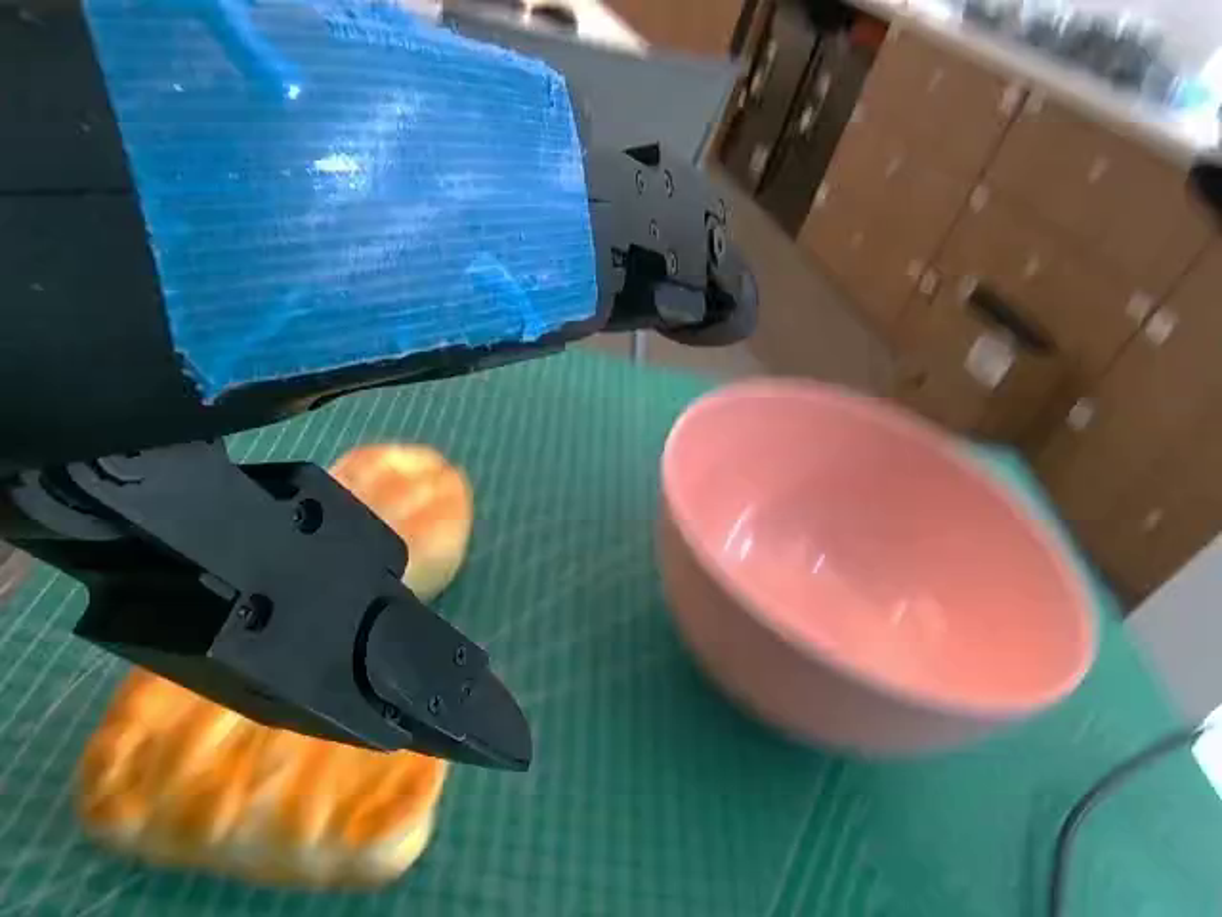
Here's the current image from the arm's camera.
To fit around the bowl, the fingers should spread 17 cm.
